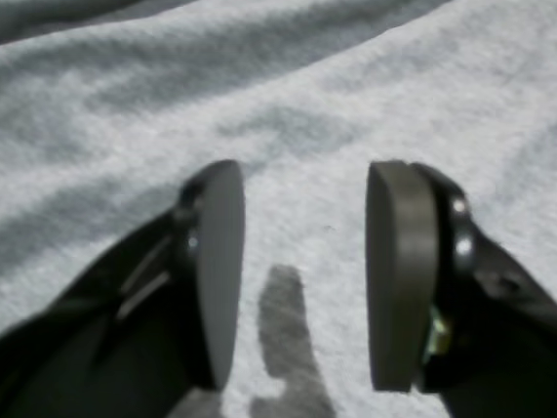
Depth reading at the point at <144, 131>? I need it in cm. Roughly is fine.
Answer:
26
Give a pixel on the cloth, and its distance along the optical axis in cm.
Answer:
<367, 39>, 27 cm
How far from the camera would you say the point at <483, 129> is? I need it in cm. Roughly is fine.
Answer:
24
